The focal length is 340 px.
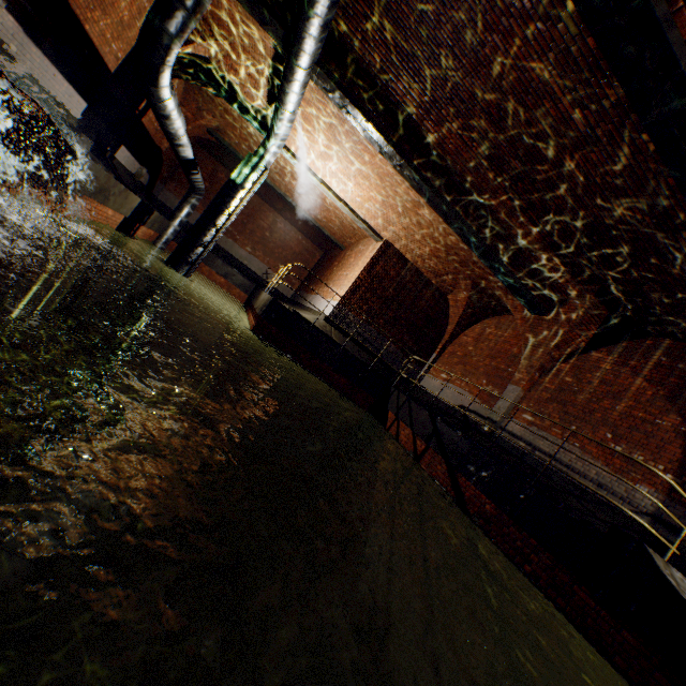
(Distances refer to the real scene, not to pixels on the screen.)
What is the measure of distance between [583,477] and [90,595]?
31.9ft

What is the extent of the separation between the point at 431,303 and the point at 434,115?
8.39 metres

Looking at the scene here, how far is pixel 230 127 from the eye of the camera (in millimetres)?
14352

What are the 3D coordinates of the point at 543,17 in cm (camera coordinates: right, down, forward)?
(240, -389, 410)

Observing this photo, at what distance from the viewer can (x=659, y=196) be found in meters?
5.05

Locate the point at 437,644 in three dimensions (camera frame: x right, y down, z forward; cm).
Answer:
(165, 526, 598)

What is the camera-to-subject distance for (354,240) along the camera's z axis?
16.9 metres

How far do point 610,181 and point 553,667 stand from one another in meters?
7.20

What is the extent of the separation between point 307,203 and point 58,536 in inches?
582

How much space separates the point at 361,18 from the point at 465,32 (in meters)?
1.99

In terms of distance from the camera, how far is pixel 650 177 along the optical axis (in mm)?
4887

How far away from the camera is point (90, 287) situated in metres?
11.8

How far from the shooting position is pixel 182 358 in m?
16.1

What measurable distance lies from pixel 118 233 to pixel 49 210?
13.5 feet

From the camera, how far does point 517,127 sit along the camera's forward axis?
584 cm

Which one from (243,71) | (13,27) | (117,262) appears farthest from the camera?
(117,262)

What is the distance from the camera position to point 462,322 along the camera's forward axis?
14156 mm

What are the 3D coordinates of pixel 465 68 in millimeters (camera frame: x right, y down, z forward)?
(1976, -4427, 5523)

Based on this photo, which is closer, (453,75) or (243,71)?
(453,75)

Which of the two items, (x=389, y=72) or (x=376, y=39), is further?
(x=389, y=72)

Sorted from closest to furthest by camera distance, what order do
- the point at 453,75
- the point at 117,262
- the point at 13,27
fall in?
the point at 453,75
the point at 13,27
the point at 117,262

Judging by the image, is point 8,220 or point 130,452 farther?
point 130,452

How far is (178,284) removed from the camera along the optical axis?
444 inches
